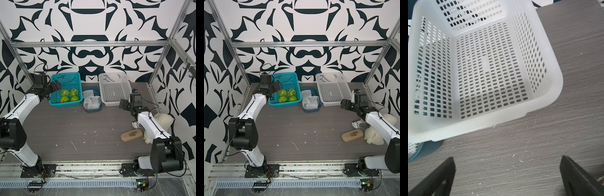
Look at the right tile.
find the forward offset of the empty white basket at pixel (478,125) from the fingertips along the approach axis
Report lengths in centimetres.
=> 6
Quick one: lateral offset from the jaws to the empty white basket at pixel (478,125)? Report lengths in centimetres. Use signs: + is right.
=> -5
